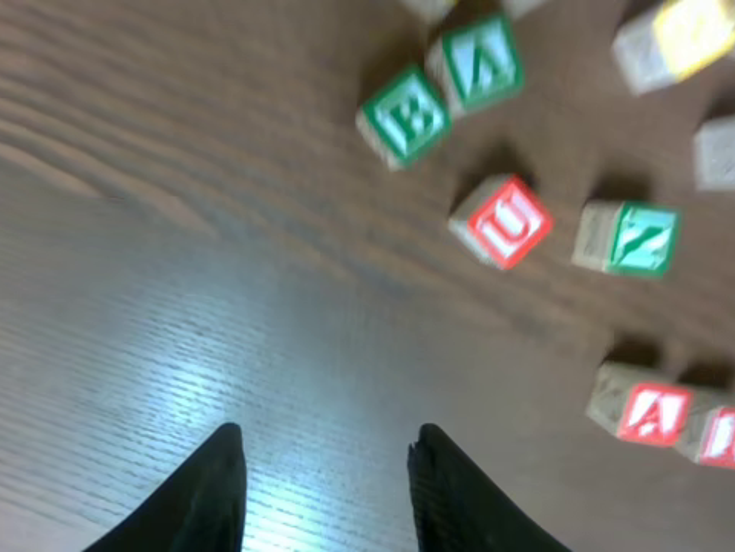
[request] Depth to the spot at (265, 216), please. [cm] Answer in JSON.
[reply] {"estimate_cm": 24.6}
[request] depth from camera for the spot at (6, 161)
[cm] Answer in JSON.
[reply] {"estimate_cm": 22.6}
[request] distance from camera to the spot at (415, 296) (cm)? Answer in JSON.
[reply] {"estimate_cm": 26.3}
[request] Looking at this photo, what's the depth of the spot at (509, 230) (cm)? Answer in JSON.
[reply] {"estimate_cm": 23.1}
